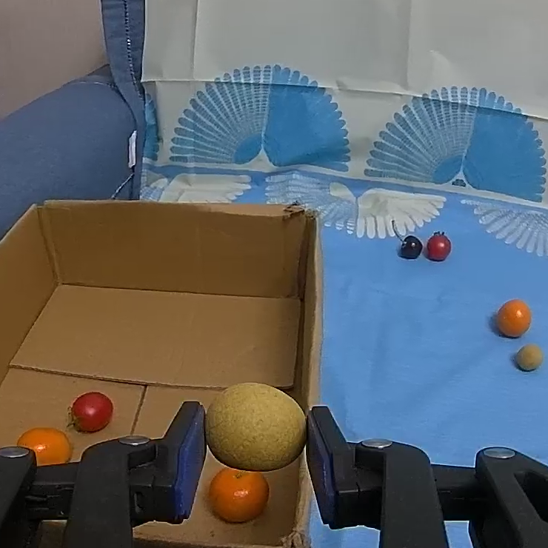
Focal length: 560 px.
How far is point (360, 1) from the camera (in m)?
0.707
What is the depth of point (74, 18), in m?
0.991
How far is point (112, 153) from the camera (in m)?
0.756
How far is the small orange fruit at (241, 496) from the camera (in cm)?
36.4
